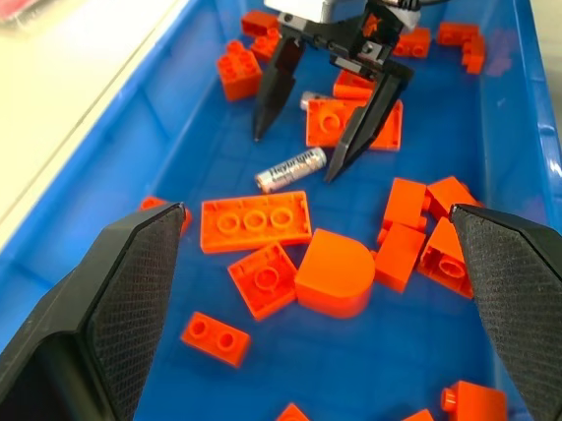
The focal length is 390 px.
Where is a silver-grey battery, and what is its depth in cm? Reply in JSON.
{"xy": [287, 172], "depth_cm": 23.3}
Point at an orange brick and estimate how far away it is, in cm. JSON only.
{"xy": [246, 223], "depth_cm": 21.1}
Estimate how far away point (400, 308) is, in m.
0.189
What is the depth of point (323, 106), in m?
0.259
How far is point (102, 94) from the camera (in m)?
0.314
